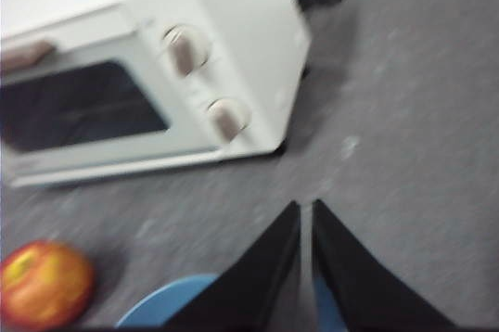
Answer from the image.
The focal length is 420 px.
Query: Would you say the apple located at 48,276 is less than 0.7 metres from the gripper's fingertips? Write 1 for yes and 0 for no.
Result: 1
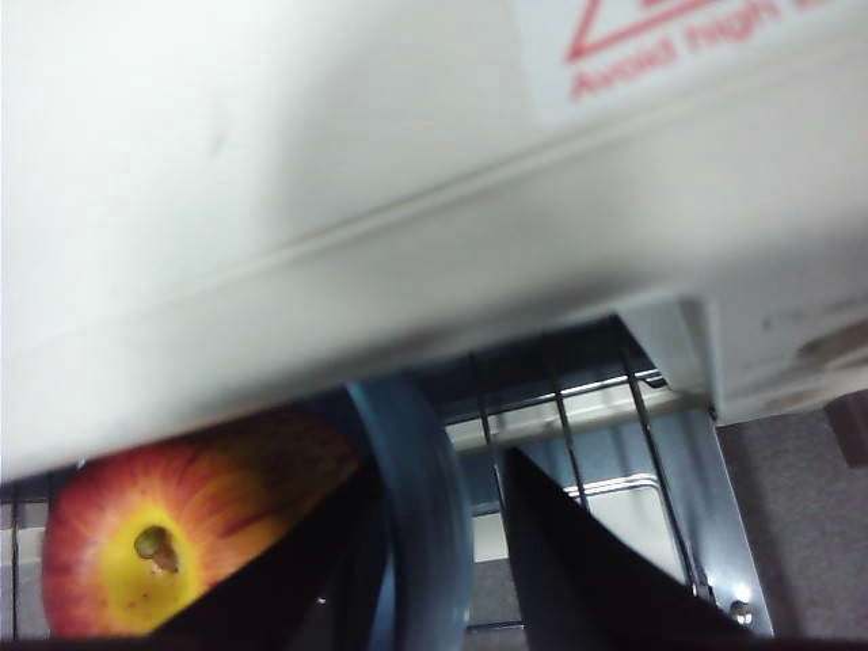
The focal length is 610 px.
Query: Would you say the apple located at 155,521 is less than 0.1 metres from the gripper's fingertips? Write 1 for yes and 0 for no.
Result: 1
